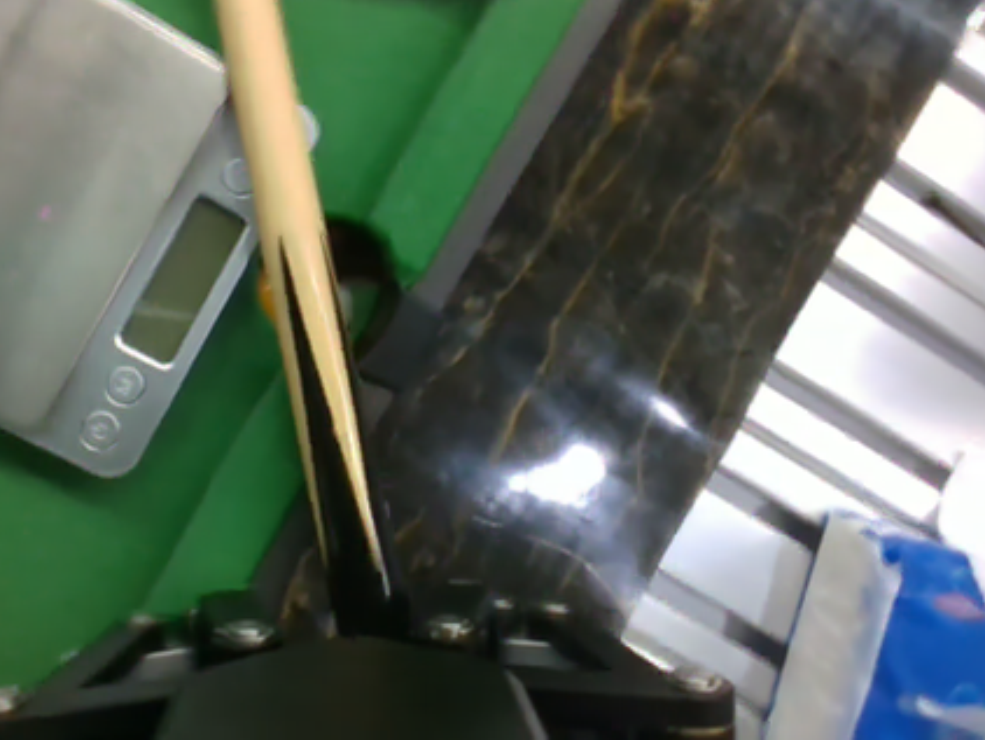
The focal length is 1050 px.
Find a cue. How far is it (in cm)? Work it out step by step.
Pixel: (367, 601)
Endpoints: (269, 283), (333, 270)
Size in the image = sqrt((333 - 269)**2 + (283 - 270)**2) = 65 px
Actual size ~ 1.5 cm
Distance = focal length * actual size / size in the image = 1050 * 1.5 / 65 = 24.2 cm
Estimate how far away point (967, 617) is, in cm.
30.6
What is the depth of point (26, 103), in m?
0.253
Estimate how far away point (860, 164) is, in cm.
35.1
